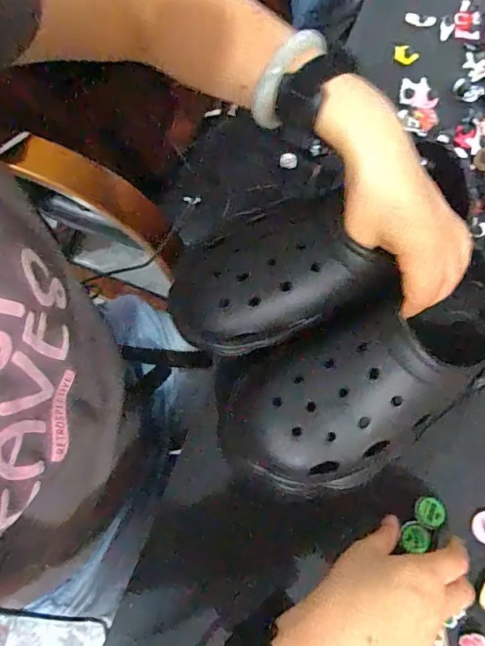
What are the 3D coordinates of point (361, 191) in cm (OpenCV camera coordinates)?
(8.4, -9.2, 30.8)

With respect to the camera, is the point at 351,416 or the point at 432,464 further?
the point at 432,464

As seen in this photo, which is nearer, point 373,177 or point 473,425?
point 373,177

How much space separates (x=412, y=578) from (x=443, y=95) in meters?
0.49

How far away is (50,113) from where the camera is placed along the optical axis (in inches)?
13.36

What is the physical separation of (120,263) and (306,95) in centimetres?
19.1

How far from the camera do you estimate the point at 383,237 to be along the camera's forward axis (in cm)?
31.0

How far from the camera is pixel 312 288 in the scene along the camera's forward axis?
13.40 inches

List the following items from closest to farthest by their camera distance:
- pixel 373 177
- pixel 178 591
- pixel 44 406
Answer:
1. pixel 373 177
2. pixel 44 406
3. pixel 178 591

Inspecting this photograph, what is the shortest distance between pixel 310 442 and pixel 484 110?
41.4 centimetres

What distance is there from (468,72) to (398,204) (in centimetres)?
32.1

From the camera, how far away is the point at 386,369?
31.1cm

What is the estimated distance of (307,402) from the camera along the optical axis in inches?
12.72

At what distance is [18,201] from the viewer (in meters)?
0.32

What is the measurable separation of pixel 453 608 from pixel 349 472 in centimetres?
11.3

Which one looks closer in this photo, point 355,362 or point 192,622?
point 355,362

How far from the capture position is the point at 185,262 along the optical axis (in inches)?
14.41

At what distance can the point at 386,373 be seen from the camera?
31.1cm

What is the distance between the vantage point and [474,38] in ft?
1.66

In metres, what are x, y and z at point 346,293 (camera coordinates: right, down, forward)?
(0.078, -0.022, 0.329)

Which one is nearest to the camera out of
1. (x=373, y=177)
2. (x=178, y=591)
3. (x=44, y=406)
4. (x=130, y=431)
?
(x=373, y=177)

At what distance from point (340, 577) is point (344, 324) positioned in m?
0.17

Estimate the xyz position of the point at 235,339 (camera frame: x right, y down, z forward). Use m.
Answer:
(-0.005, 0.014, 0.359)
